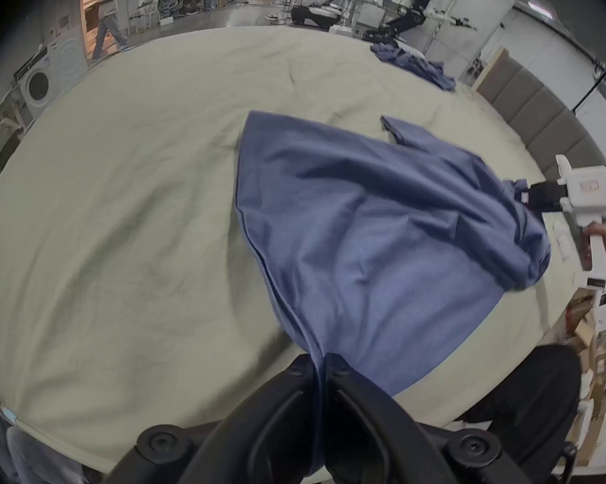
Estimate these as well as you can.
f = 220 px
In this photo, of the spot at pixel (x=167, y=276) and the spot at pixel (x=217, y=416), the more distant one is the spot at pixel (x=167, y=276).
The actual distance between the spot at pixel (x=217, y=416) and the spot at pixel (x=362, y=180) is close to 9.0 inches.
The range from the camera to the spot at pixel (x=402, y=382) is 5.3 inches.
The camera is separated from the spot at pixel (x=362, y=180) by 7.8 inches.
